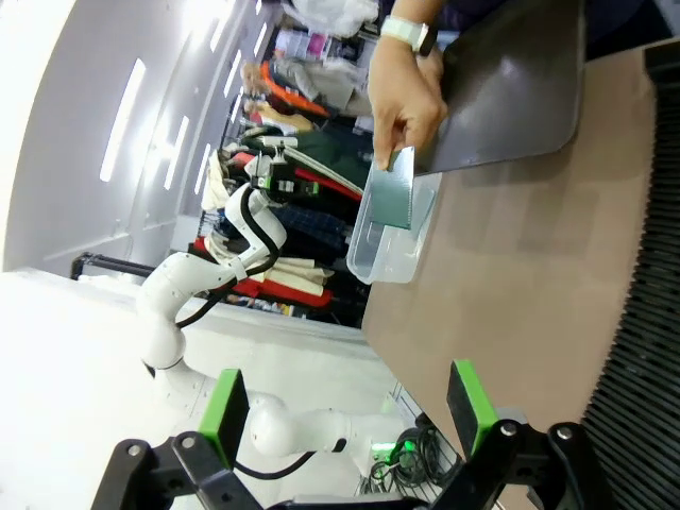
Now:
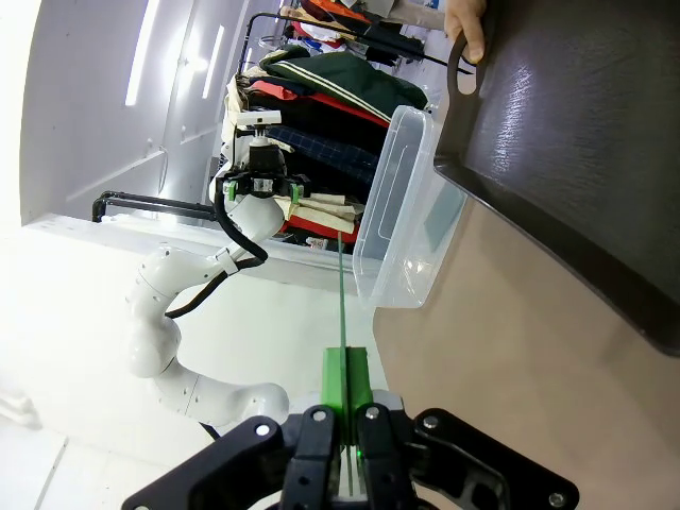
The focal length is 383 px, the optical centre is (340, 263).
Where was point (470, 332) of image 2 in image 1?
[455, 272]
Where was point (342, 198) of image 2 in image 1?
[312, 261]
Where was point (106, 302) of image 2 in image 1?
[81, 357]
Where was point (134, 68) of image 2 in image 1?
[112, 144]
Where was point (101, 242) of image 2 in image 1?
[82, 295]
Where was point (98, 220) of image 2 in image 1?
[76, 278]
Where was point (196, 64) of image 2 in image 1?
[163, 150]
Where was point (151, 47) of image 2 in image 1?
[127, 127]
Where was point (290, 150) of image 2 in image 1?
hidden
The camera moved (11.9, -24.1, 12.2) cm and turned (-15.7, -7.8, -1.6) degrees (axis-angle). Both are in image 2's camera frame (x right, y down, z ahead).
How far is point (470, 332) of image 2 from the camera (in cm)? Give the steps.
Same point in image 1: (455, 272)
Lens distortion: small
Without the rotation = (455, 272) rotated by (15.7, 7.8, 1.6) degrees = (521, 167)
Disparity in y = 167 − 332 = -165 px
Pixels from centre = 167 − 263 = -96 px
Depth = (focal length × move down − pixels from centre × move ahead) / disparity = (383 × (-24.1) − (-96) × 12.2) / (-165) = (-9230.3 − (-1171.2)) / (-165) = -8059.1 / (-165) = 48.8 cm
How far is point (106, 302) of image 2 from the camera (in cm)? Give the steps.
Same point in image 1: (81, 357)
Lens distortion: too large to triangulate
Depth ≈ 180.4 cm
